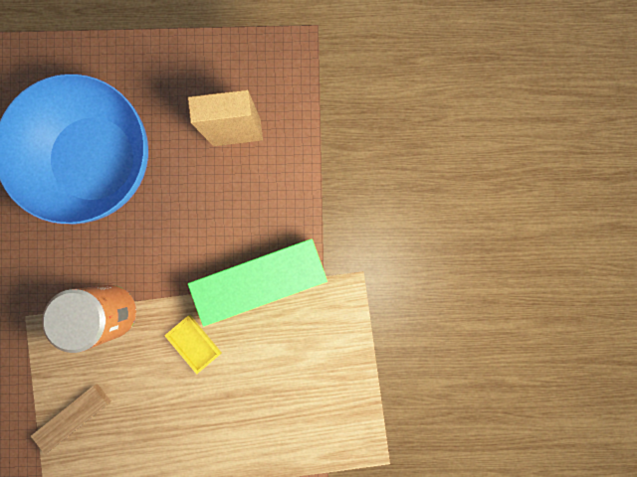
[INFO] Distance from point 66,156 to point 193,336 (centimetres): 31 centimeters
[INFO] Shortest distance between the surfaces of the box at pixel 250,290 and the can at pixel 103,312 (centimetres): 9 centimeters
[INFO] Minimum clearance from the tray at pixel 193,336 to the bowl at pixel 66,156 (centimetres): 17 centimeters
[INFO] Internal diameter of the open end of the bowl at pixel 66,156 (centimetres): 19 centimeters
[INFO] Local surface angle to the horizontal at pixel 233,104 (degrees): 0°
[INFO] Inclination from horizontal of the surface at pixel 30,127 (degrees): 55°
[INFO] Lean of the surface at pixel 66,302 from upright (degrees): 90°
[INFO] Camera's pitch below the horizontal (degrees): 88°
